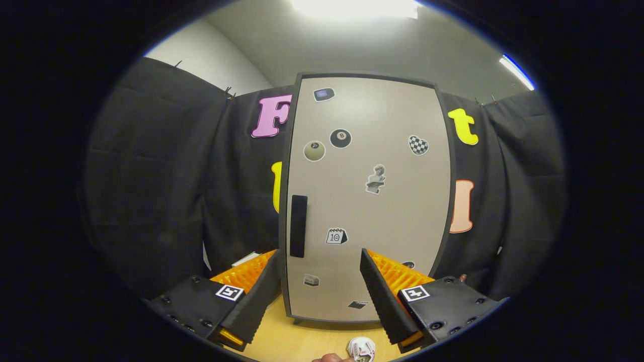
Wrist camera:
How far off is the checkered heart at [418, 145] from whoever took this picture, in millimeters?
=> about 296 mm
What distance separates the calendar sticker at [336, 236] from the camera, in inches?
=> about 13 in
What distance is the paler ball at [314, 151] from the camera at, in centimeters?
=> about 32 cm
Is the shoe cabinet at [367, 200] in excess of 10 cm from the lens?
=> yes
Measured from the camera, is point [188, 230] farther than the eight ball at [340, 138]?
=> yes
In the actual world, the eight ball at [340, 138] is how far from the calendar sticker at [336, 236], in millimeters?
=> about 226 mm
